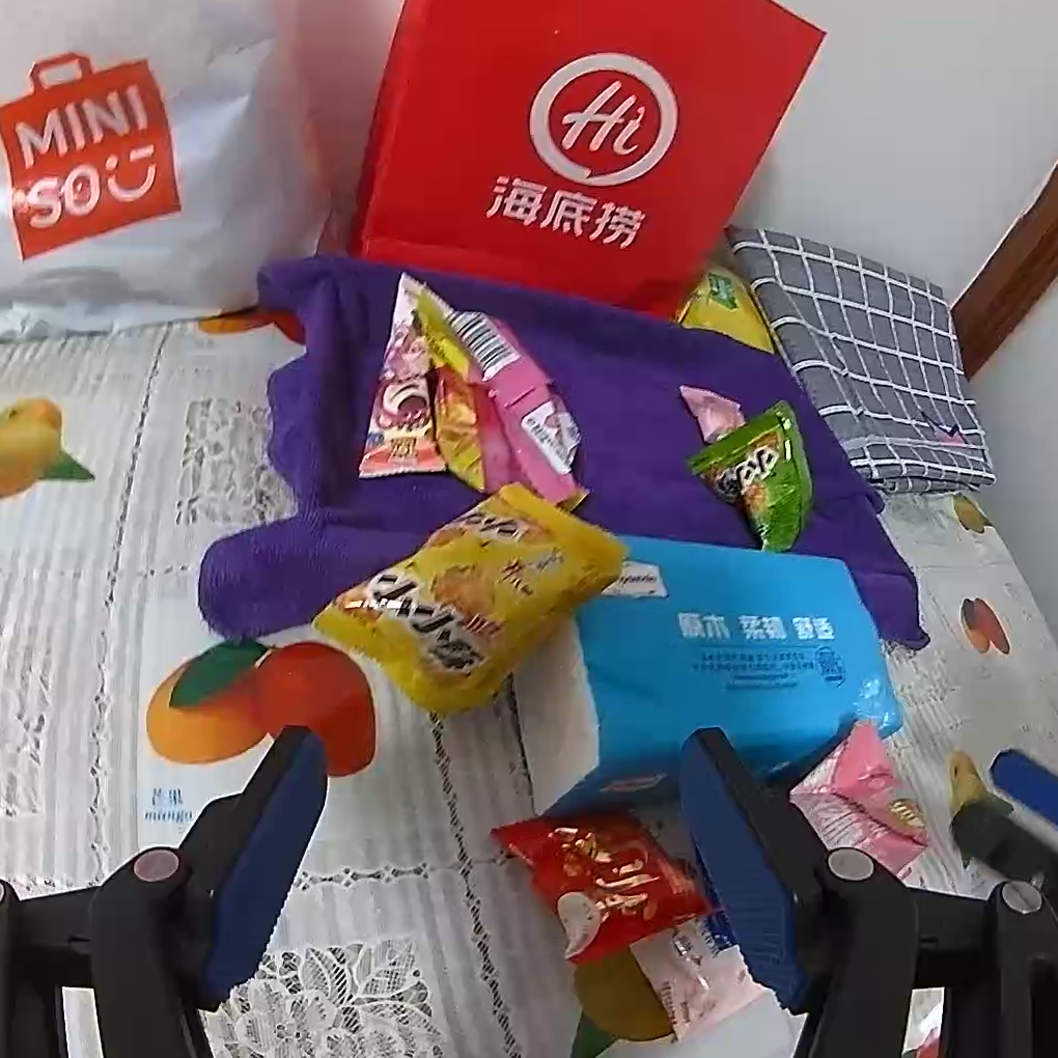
Sorting the image centre and the white Miniso bag at column 84, row 108 by x descending, which comes first, the object or the centre? the centre
Would pulling the green packet at column 758, row 468 to the left bring it closer to the centre of the photo? yes
